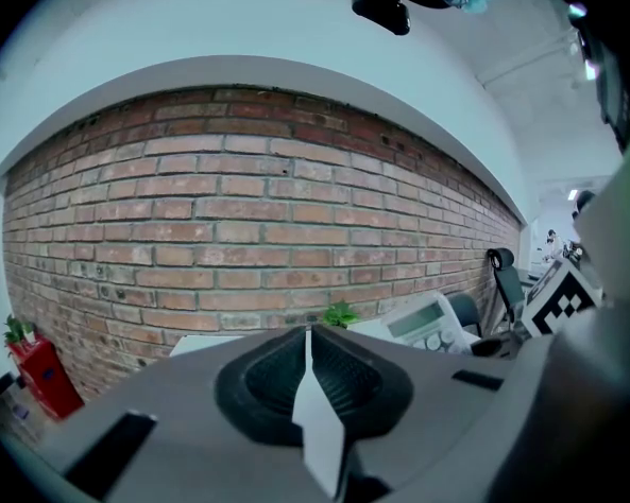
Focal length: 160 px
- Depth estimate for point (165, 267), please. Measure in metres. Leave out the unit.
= 0.303
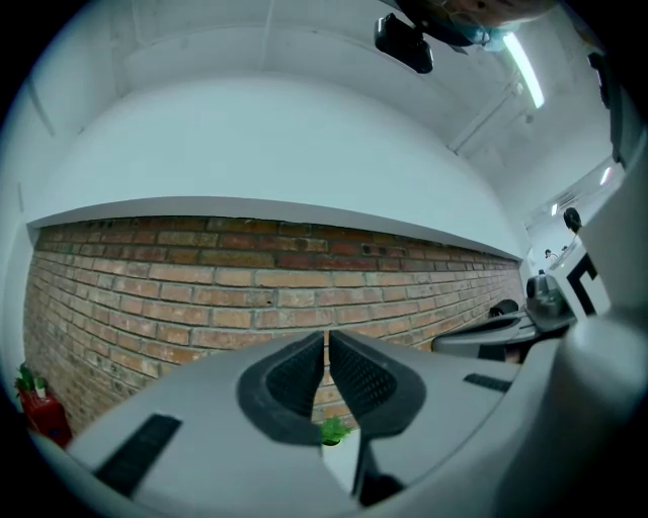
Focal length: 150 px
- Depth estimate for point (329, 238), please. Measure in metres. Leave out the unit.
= 0.521
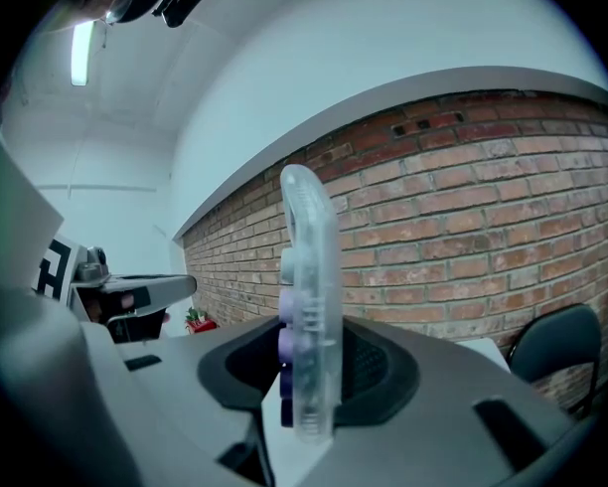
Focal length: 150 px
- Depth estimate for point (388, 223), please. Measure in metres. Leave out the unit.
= 0.368
